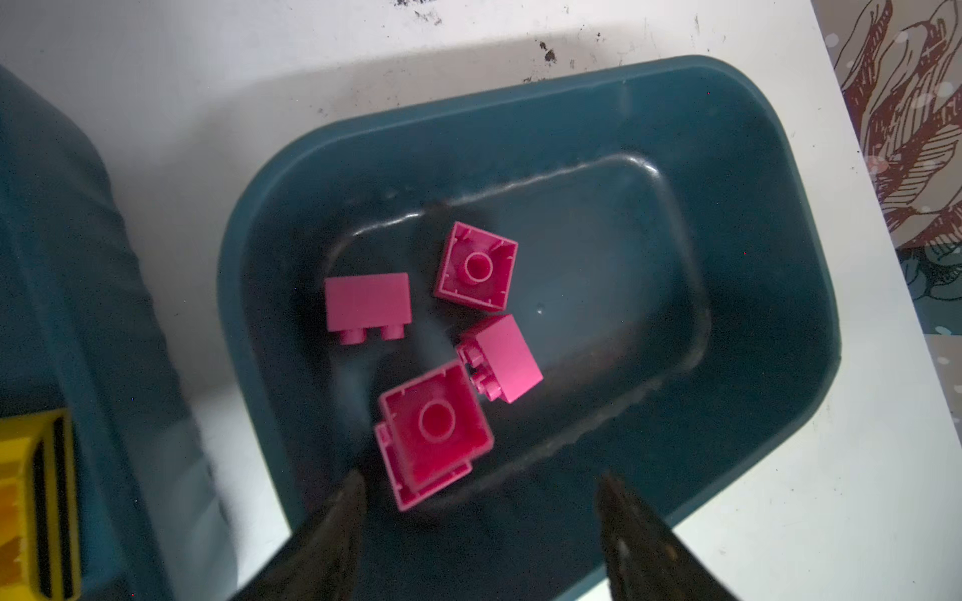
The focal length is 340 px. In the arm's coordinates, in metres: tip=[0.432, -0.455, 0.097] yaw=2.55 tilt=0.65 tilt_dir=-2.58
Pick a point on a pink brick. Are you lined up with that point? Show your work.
Pink brick: at (435, 432)
Spot straight below the gripper: (445, 445)
Error right in the picture ≈ -0.004 m
Error up in the picture ≈ 0.004 m
Picture right, in the arm's axes = (cos(yaw), sin(yaw)) = (cos(2.55), sin(2.55)) = (-0.830, 0.558)
Picture up, in the arm's axes = (-sin(yaw), cos(yaw)) = (-0.558, -0.830)
Move = error right · picture right + error up · picture up = -0.004 · (-0.830, 0.558) + 0.004 · (-0.558, -0.830) = (0.001, -0.006) m
Target = tip + move = (0.432, -0.455) + (0.001, -0.006) = (0.433, -0.461) m
Distance to move = √(0.001² + (-0.006)²) = 0.006 m
Lined up (within 0.02 m)? 0.006 < 0.02, so yes
